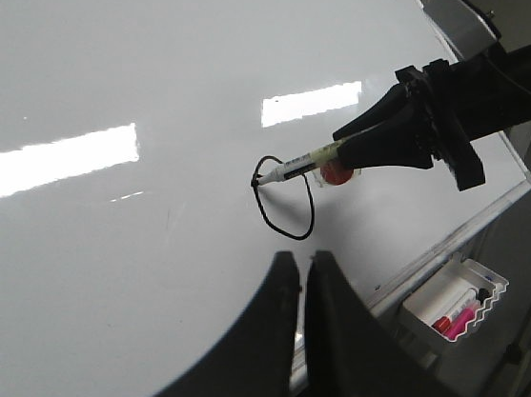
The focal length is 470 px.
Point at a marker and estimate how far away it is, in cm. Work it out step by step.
Position in the image: (316, 158)
Opposite edges: (257, 183), (337, 150)
Apparent size = √((337 − 257)² + (183 − 150)²) = 87 px
Actual size ≈ 7.4 cm
Depth = focal length × actual size / apparent size = 470 × 7.4 / 87 = 40.0 cm
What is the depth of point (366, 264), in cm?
43.8
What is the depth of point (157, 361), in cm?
27.2
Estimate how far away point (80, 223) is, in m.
0.284
